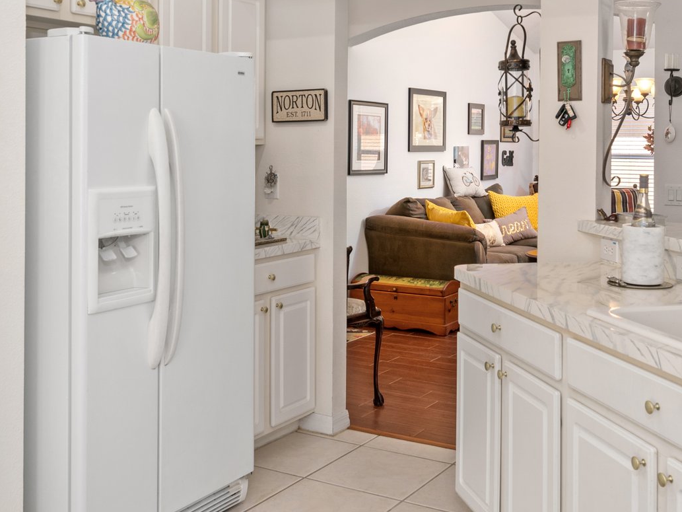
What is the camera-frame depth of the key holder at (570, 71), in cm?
326.3
